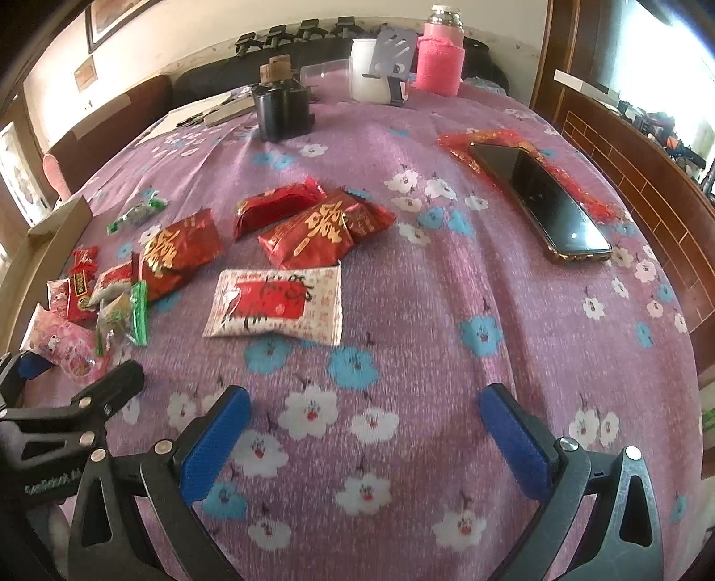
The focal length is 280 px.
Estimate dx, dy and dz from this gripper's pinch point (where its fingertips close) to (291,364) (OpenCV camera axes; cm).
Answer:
(-3.4, -1.1, -0.9)

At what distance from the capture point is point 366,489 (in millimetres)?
90

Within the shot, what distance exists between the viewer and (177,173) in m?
0.228

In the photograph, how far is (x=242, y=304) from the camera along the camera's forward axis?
0.125 m

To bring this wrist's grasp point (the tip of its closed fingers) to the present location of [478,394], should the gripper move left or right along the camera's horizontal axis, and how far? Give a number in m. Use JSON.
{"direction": "right", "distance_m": 0.049}

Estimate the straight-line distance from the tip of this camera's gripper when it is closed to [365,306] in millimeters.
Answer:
37

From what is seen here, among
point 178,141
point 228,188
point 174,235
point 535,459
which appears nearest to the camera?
point 535,459

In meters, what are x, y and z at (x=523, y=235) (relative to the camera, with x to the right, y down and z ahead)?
(0.111, -0.050, 0.165)

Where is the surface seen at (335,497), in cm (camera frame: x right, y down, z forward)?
(-1.1, 7.4, 8.8)

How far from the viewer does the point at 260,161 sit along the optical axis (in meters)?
0.220

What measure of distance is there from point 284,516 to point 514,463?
0.290ft

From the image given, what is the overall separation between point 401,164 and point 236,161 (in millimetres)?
161

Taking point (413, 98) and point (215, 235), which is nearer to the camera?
point (215, 235)

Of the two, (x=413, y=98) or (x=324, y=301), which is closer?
(x=324, y=301)

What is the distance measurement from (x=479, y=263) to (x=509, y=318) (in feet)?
0.123

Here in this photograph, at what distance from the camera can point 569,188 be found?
19.5 centimetres

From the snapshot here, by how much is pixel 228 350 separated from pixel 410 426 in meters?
0.093

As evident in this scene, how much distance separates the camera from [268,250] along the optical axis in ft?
0.493

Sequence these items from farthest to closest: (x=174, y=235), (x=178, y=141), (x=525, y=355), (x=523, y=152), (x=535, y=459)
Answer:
(x=178, y=141) > (x=523, y=152) > (x=174, y=235) > (x=525, y=355) > (x=535, y=459)

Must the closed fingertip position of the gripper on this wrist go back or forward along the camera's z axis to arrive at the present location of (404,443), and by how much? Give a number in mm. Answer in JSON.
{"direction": "back", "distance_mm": 29}

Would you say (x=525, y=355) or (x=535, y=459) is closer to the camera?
(x=535, y=459)

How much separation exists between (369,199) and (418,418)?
0.144m

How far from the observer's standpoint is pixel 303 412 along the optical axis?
0.354ft

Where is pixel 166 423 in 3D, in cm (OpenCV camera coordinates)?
(-9.9, 5.8, 10.1)

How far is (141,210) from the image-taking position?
0.591 ft

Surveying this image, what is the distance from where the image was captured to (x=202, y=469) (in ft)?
0.206

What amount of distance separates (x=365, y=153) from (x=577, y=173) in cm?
23.9
